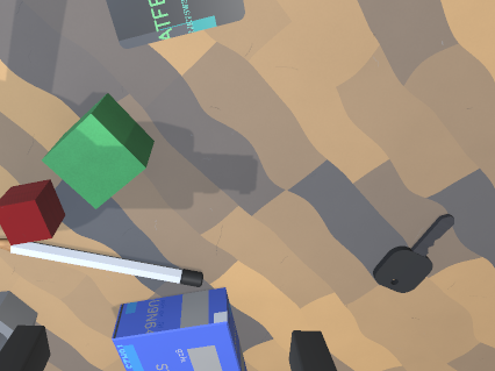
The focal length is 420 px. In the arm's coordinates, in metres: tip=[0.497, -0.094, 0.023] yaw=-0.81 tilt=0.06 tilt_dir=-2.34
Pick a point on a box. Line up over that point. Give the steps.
Box: pixel (183, 355)
Where the gripper would land: (187, 169)
Offset right in the image ≈ -0.004 m
Offset up in the image ≈ -0.098 m
Image right, in the arm's axes = (cos(yaw), sin(yaw)) = (cos(-0.81), sin(-0.81)) = (0.689, -0.724)
Image up, in the arm's axes = (-sin(yaw), cos(yaw)) = (0.724, 0.689)
Move = offset right × image right + offset up × image up = -0.004 × (0.689, -0.724) + (-0.098) × (0.724, 0.689) = (-0.074, -0.065) m
Target = tip + move = (0.497, -0.094) + (-0.074, -0.065) = (0.423, -0.159) m
Distance to move = √((-0.074)² + (-0.065)²) = 0.098 m
Lined up before moving (within 0.02 m)? 0.098 ≥ 0.02, so no
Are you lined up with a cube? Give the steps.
Cube: pixel (29, 212)
Where the gripper would land: (187, 169)
Offset right in the image ≈ -0.073 m
Offset up in the image ≈ -0.012 m
Image right, in the arm's axes = (cos(yaw), sin(yaw)) = (cos(-0.81), sin(-0.81)) = (0.689, -0.724)
Image up, in the arm's axes = (-sin(yaw), cos(yaw)) = (0.724, 0.689)
Move = offset right × image right + offset up × image up = -0.073 × (0.689, -0.724) + (-0.012) × (0.724, 0.689) = (-0.059, 0.045) m
Target = tip + move = (0.497, -0.094) + (-0.059, 0.045) = (0.438, -0.049) m
Distance to move = √((-0.059)² + 0.045²) = 0.074 m
Lined up (within 0.02 m)? 0.074 ≥ 0.02, so no
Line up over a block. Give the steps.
Block: pixel (101, 152)
Where the gripper would land: (187, 169)
Offset right in the image ≈ -0.033 m
Offset up in the image ≈ 0.022 m
Image right, in the arm's axes = (cos(yaw), sin(yaw)) = (cos(-0.81), sin(-0.81)) = (0.689, -0.724)
Image up, in the arm's axes = (-sin(yaw), cos(yaw)) = (0.724, 0.689)
Move = offset right × image right + offset up × image up = -0.033 × (0.689, -0.724) + 0.022 × (0.724, 0.689) = (-0.007, 0.039) m
Target = tip + move = (0.497, -0.094) + (-0.007, 0.039) = (0.490, -0.055) m
Distance to move = √((-0.007)² + 0.039²) = 0.040 m
Lined up before moving (within 0.02 m)? 0.040 ≥ 0.02, so no
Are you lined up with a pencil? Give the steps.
Pencil: pixel (100, 262)
Where the gripper would land: (187, 169)
Offset right in the image ≈ -0.048 m
Offset up in the image ≈ -0.051 m
Image right, in the arm's axes = (cos(yaw), sin(yaw)) = (cos(-0.81), sin(-0.81)) = (0.689, -0.724)
Image up, in the arm's axes = (-sin(yaw), cos(yaw)) = (0.724, 0.689)
Move = offset right × image right + offset up × image up = -0.048 × (0.689, -0.724) + (-0.051) × (0.724, 0.689) = (-0.070, 0.000) m
Target = tip + move = (0.497, -0.094) + (-0.070, 0.000) = (0.427, -0.094) m
Distance to move = √((-0.070)² + 0.000²) = 0.070 m
Lined up (within 0.02 m)? 0.070 ≥ 0.02, so no
